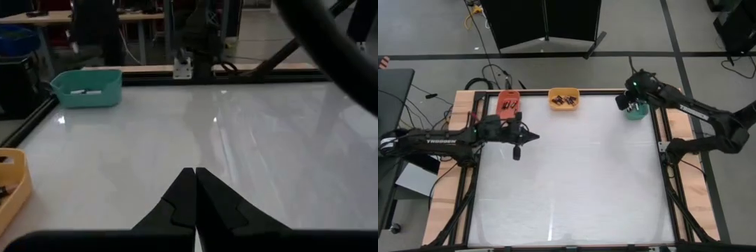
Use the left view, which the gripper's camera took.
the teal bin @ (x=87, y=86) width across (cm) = 15
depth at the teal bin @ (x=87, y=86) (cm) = 62
